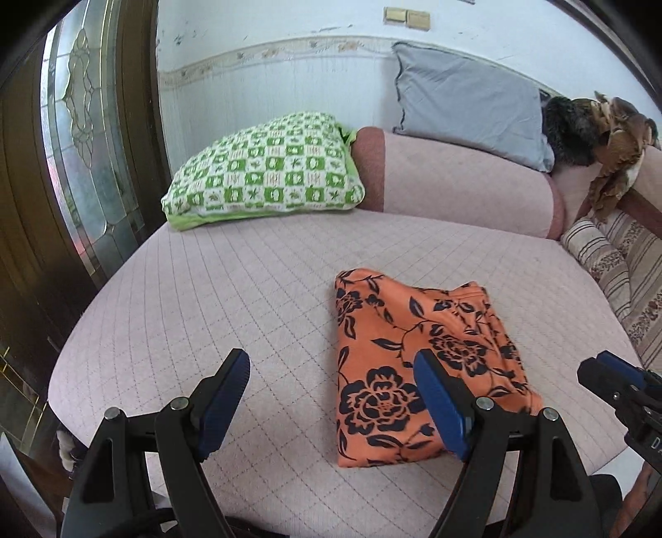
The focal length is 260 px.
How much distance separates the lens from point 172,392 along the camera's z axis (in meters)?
0.27

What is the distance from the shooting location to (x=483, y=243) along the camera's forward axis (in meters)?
0.60

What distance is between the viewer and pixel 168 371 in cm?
29.8

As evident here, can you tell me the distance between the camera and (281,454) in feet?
0.75

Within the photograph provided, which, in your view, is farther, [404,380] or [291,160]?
[291,160]

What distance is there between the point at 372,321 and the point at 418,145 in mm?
626

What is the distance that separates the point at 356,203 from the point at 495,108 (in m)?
0.63

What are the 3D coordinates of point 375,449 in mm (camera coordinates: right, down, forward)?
(40, 142, 183)

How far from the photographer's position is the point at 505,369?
0.25m

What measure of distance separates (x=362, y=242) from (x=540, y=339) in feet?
1.43

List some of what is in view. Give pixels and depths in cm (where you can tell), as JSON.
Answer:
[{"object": "grey cushion", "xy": [468, 99], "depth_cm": 57.6}, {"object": "pink bolster", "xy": [464, 178], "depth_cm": 63.0}, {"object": "pink quilted cushion", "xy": [257, 290], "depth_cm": 43.9}, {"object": "green checked pillow", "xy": [265, 174], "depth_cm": 56.5}, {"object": "striped floral cushion", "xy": [612, 265]}]

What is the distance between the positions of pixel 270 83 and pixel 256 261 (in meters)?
0.79

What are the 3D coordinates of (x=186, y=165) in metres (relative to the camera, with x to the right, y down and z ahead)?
(-0.402, -0.333, 0.575)

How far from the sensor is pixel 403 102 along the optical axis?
0.64 m

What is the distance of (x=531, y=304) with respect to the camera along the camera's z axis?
0.42 metres

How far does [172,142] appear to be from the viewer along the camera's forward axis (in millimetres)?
938

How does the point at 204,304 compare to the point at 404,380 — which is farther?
the point at 204,304

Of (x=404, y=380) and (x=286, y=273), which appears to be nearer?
(x=404, y=380)
